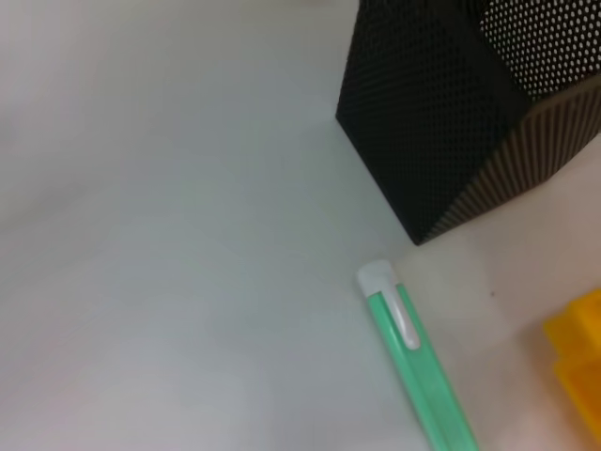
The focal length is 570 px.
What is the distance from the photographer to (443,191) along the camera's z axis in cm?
19.4

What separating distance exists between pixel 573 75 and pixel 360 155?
8.7 centimetres

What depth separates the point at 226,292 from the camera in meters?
0.23

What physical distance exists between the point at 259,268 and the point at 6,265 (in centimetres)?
9.9

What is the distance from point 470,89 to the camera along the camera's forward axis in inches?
6.07

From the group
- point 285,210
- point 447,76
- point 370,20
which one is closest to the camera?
point 447,76

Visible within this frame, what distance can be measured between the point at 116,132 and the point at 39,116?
34 mm

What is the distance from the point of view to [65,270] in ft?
0.74

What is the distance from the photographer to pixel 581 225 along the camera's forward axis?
0.806 feet

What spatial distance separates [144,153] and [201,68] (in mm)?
49

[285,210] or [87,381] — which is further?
[285,210]

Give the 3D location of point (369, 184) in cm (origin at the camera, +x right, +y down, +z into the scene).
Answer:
(2.7, -1.8, 24.6)

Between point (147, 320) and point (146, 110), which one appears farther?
point (146, 110)

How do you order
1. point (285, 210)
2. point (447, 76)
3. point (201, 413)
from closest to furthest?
point (447, 76) → point (201, 413) → point (285, 210)

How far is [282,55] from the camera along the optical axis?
26.6 cm

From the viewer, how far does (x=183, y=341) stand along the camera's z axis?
0.22 meters

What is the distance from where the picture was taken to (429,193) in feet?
0.67

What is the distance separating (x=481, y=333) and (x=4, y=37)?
0.24 meters

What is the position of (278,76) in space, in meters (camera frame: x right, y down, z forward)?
(-0.013, -0.069, 0.262)

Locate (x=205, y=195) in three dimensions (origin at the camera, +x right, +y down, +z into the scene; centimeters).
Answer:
(-4.3, -1.3, 24.0)

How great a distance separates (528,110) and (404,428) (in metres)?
0.13

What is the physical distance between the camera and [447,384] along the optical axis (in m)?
0.21

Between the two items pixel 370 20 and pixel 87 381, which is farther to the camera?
pixel 87 381
